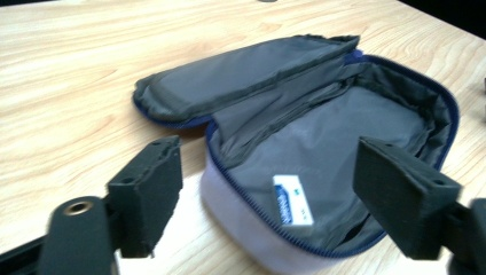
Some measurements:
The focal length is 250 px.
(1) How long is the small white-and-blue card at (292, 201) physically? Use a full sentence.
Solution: The physical length of the small white-and-blue card at (292, 201) comes to roughly 38 millimeters.
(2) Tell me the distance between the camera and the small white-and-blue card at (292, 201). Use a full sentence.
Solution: The small white-and-blue card at (292, 201) lies at roughly 170 millimeters from the camera.
